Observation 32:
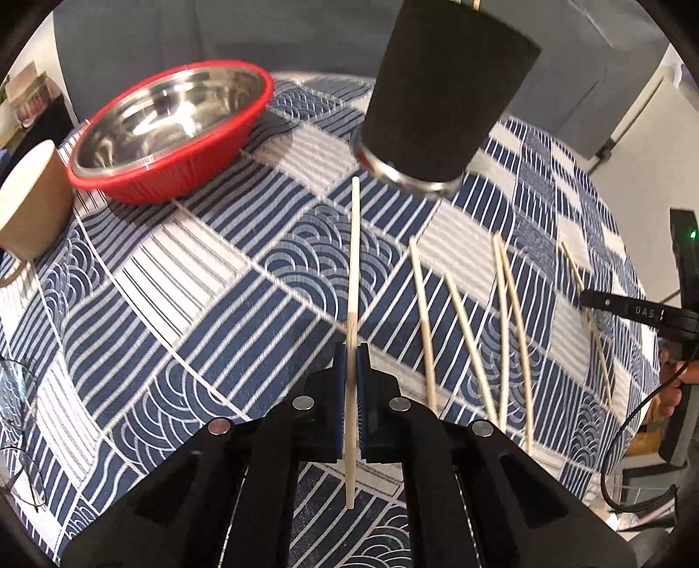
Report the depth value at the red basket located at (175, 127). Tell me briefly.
18.0 cm, roughly.

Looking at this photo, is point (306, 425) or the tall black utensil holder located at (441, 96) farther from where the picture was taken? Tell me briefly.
The tall black utensil holder located at (441, 96) is further.

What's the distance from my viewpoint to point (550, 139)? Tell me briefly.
That's 40.8 cm.

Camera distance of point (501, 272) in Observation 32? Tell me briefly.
Approximately 19.8 cm.

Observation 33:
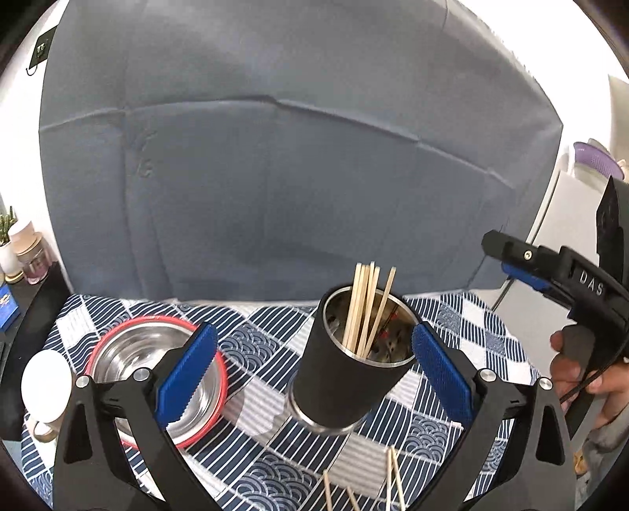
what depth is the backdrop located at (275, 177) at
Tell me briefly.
29.5 cm.

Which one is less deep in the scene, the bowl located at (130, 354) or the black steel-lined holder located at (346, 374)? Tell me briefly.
The black steel-lined holder, it seems.

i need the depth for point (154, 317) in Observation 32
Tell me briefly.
That's 13.2 cm.

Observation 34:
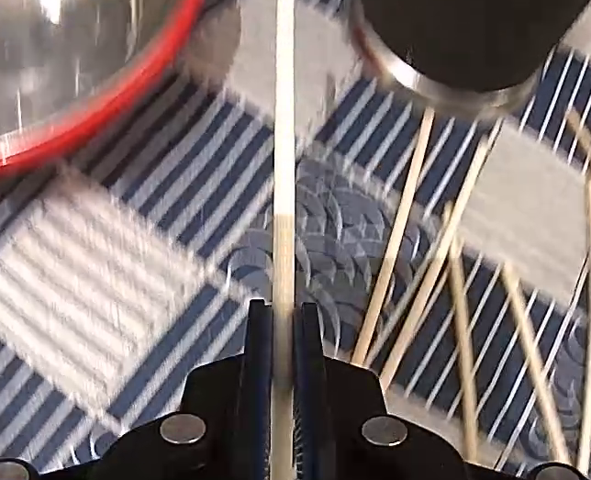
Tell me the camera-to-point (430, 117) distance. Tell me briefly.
28.5 cm, roughly.

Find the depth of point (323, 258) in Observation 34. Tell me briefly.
Its depth is about 25.5 cm.

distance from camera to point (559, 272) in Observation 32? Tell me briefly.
It's about 22.6 cm away.

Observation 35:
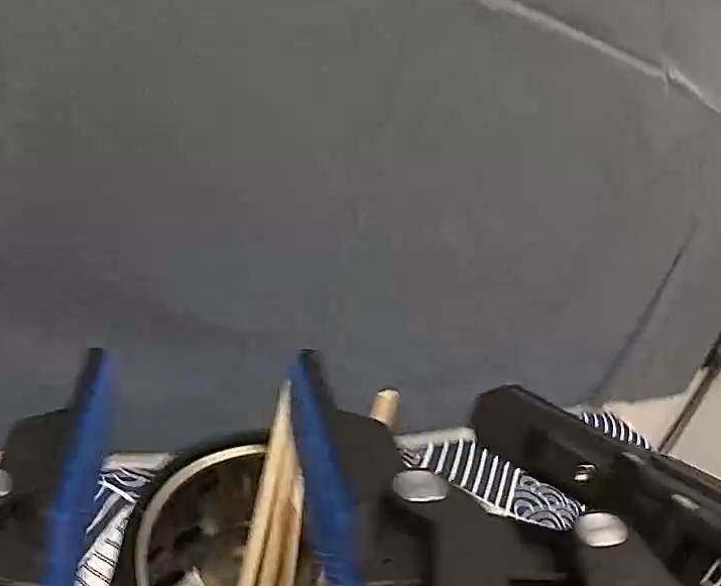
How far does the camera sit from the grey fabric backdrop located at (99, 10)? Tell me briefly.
Roughly 21.0 cm from the viewpoint.

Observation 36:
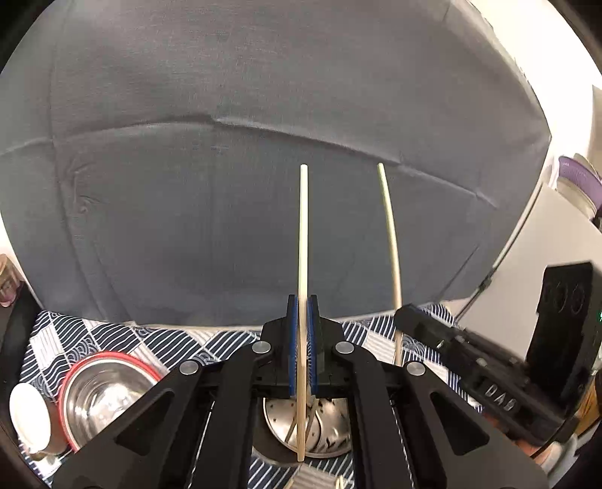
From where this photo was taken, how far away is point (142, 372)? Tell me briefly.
About 20.7 cm from the camera.

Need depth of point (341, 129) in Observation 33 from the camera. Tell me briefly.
27.7 cm, roughly.

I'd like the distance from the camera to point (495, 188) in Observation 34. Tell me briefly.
The camera is 27.7 cm from point (495, 188) in Observation 34.

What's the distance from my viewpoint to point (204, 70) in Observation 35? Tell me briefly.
24.6 cm, roughly.

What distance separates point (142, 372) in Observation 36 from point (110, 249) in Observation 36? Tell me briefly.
That's roughly 15.7 cm.

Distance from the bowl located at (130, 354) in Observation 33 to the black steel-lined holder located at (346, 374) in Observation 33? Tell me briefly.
About 26.7 cm apart.

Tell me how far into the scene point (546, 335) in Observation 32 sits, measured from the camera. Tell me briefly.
Around 18.6 cm.

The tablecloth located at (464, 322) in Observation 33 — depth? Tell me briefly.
Approximately 47.7 cm.

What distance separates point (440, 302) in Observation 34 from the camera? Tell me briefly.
That's 25.5 cm.

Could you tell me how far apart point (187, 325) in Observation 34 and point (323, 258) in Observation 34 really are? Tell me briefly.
~6.7 cm

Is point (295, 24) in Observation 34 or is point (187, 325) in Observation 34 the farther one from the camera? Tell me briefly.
The more distant is point (295, 24) in Observation 34.

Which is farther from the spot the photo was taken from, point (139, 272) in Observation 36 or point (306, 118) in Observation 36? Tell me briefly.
The more distant is point (139, 272) in Observation 36.

